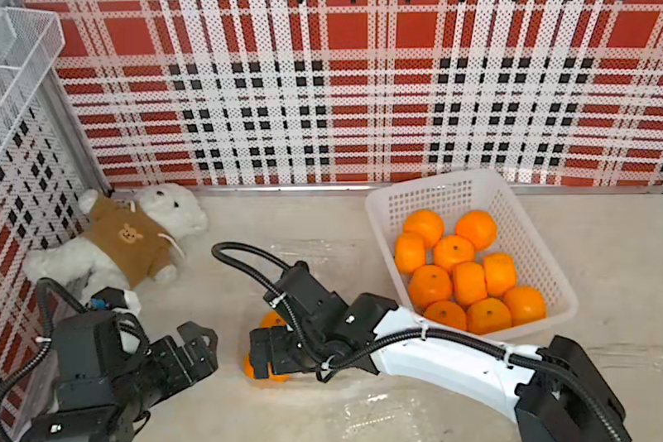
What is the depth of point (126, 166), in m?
1.23
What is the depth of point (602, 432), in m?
0.56
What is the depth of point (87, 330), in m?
0.57
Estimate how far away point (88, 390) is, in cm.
58.0
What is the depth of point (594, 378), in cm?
57.0
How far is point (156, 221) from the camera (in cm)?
108.2
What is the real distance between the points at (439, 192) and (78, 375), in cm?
72.1
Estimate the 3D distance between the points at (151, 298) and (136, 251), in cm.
8.8
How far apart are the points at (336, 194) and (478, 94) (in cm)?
36.6
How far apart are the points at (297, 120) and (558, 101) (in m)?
0.49
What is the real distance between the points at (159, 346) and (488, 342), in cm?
37.1
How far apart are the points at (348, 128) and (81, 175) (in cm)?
53.2
